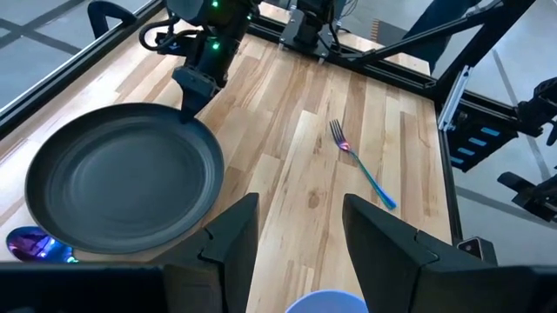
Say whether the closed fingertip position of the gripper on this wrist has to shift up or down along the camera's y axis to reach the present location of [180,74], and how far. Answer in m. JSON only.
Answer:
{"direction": "up", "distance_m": 0.136}

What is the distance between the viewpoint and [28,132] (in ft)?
1.387

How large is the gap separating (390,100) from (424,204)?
0.929ft

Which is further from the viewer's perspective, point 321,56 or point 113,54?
point 321,56

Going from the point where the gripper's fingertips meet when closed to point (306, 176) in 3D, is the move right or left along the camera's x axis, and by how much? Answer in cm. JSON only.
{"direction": "right", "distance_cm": 3.6}

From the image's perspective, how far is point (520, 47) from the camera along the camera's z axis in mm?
2928

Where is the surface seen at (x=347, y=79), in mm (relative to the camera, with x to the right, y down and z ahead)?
(166, -196, 693)

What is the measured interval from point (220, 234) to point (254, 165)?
0.411 metres

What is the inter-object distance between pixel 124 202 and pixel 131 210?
0.018m

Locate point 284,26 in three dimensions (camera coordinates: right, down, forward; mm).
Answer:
(10, -350, 742)

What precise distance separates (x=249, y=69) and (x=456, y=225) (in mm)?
517

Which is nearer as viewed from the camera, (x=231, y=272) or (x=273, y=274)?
(x=231, y=272)

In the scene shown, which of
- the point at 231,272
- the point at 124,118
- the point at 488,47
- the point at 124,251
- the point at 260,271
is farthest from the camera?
the point at 488,47

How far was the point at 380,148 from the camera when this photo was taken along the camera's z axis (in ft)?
1.890

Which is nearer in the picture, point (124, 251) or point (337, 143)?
point (124, 251)

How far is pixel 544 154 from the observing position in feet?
6.946

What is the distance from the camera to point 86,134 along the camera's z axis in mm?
420

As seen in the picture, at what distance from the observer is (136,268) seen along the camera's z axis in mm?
35

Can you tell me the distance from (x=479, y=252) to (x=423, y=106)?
1.301 ft

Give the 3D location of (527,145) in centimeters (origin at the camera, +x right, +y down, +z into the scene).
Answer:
(189.8, -10.2, 213.9)

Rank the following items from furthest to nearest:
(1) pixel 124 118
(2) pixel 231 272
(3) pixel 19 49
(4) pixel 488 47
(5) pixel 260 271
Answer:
(3) pixel 19 49, (4) pixel 488 47, (1) pixel 124 118, (5) pixel 260 271, (2) pixel 231 272

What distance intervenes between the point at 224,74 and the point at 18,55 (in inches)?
79.45

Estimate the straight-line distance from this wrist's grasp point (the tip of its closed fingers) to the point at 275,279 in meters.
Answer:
0.310

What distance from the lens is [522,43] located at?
2.997m

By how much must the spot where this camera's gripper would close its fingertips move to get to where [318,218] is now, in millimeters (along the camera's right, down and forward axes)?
(52, 76, 341)

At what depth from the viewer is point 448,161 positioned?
0.599m

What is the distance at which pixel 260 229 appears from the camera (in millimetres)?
418
